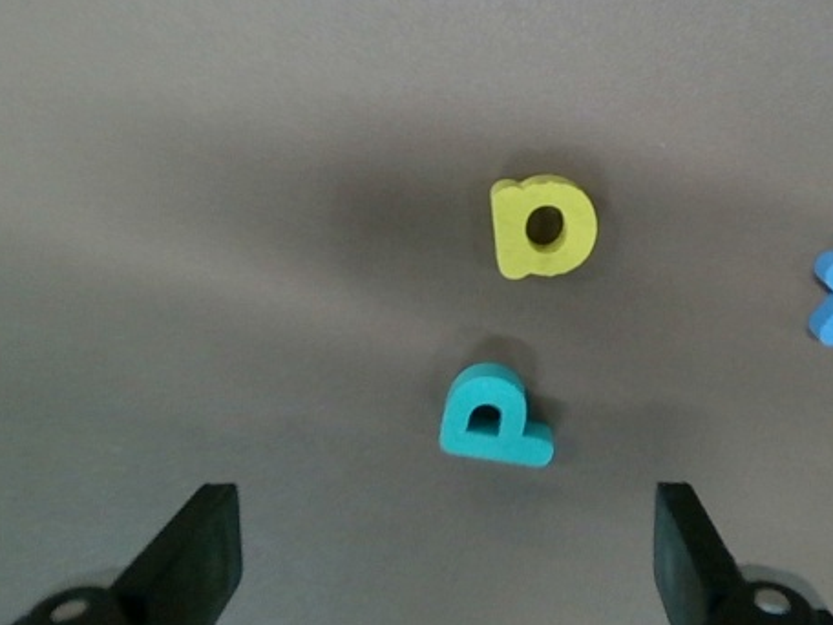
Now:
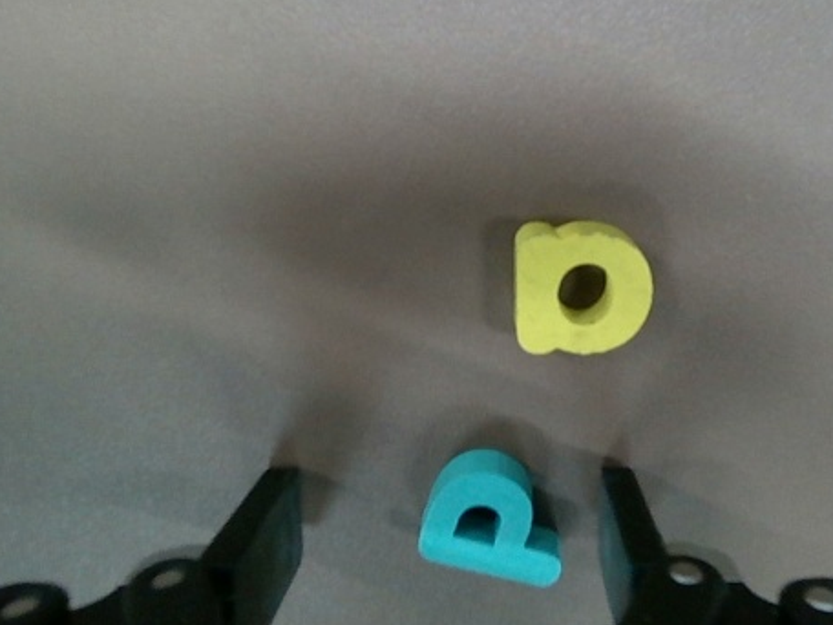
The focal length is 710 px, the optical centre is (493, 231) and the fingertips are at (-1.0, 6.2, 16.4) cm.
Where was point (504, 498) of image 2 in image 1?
[503, 397]
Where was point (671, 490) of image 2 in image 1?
[633, 381]
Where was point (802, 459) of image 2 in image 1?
[731, 345]
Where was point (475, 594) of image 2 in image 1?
[487, 478]
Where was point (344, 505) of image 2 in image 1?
[379, 419]
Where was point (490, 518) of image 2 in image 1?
[493, 413]
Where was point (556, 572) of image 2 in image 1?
[549, 454]
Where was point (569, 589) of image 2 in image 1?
[559, 467]
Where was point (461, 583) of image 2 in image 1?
[475, 470]
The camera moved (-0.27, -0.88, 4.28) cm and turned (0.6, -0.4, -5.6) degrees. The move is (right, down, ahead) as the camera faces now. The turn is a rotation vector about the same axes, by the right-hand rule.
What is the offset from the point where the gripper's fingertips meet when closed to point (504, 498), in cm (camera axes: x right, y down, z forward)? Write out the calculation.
Same point in image 1: (503, 397)
Lens distortion: small
Without the rotation = (503, 397) rotated by (-0.6, 0.4, 5.6) degrees = (491, 405)
Disparity in y = 405 - 498 = -93 px
Pixels from centre = 405 - 231 = 174 px
Depth = (focal length × move down - pixels from centre × move ahead) / disparity = (710 × (-0.88) - 174 × 4.28) / (-93) = (-624.8 - 744.72) / (-93) = -1369.52 / (-93) = 14.7 cm
Right of the camera = (x - centre x) × depth / focal length = (504 - 493) × 14.7 / 710 = 0.2 cm
Down from the camera = (y - centre y) × depth / focal length = (498 - 231) × 14.7 / 710 = 5.5 cm
Offset = (right, down, depth) - fingertips = (0.2, 5.5, 14.7) - (-1.0, 6.2, 16.4) = (1.2, -0.7, -1.7) cm
Between the fingers? yes
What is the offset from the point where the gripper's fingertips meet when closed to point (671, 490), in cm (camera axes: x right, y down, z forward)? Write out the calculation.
Same point in image 1: (633, 381)
Lens distortion: small
Without the rotation = (633, 381) rotated by (-0.6, 0.4, 5.6) degrees = (623, 402)
Disparity in y = 402 - 490 = -88 px
Pixels from centre = 402 - 231 = 171 px
Depth = (focal length × move down - pixels from centre × move ahead) / disparity = (710 × (-0.88) - 171 × 4.28) / (-88) = (-624.8 - 731.88) / (-88) = -1356.68 / (-88) = 15.4 cm
Right of the camera = (x - centre x) × depth / focal length = (671 - 493) × 15.4 / 710 = 3.9 cm
Down from the camera = (y - centre y) × depth / focal length = (490 - 231) × 15.4 / 710 = 5.6 cm
Offset = (right, down, depth) - fingertips = (3.9, 5.6, 15.4) - (-1.0, 6.2, 16.4) = (4.9, -0.6, -1.0) cm
Between the fingers? maybe
